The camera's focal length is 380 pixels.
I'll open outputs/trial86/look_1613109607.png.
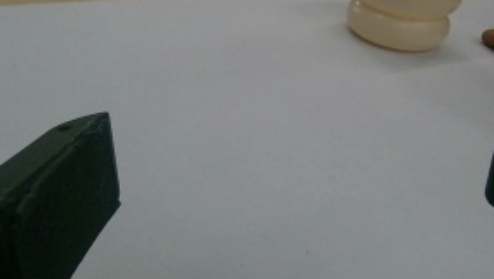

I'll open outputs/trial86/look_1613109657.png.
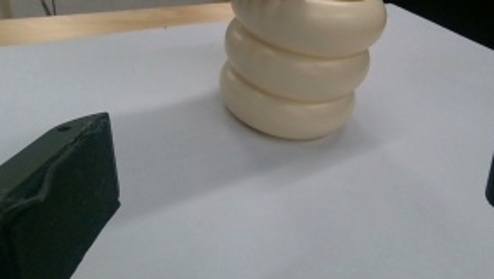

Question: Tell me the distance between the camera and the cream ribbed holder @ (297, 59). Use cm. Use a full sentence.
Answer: Looking through the camera, the cream ribbed holder @ (297, 59) is about 22.5 cm away.

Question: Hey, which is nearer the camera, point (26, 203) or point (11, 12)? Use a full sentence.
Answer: In the comparison between point (26, 203) and point (11, 12), the closer to the camera is point (26, 203).

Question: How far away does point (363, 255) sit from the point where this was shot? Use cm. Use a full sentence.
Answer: The estimated depth of point (363, 255) from the camera is 19.9 cm.

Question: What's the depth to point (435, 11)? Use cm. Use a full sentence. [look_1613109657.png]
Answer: The distance from the camera to point (435, 11) is 107.8 cm.

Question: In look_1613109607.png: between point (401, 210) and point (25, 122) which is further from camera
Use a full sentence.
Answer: Measured from the camera, the farther of point (401, 210) and point (25, 122) is point (25, 122).

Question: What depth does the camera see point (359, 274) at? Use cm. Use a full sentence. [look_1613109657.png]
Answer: The scene depth at point (359, 274) is 19.1 cm.

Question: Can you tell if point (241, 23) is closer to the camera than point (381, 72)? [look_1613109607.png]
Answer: No.

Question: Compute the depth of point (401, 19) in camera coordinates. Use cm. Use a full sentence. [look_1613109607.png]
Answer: The camera is separated from point (401, 19) by 33.8 cm.

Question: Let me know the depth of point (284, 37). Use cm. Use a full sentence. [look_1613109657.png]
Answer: The picture puts point (284, 37) at a depth of 21.6 cm.

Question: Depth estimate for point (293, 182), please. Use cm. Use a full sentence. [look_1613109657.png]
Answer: From where the picture was taken, point (293, 182) is about 23.5 cm away.

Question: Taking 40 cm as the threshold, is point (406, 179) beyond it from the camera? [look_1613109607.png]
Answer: No.

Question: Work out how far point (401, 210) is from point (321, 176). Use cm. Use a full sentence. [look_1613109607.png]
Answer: The 3D distance between point (401, 210) and point (321, 176) comes to 4.4 cm.

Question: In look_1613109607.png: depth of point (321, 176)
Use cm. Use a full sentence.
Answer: The distance between the lens and point (321, 176) is 20.8 cm.

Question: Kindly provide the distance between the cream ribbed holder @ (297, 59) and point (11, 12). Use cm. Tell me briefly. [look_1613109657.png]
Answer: Straight-line distance, the cream ribbed holder @ (297, 59) to point (11, 12): 146.2 cm.

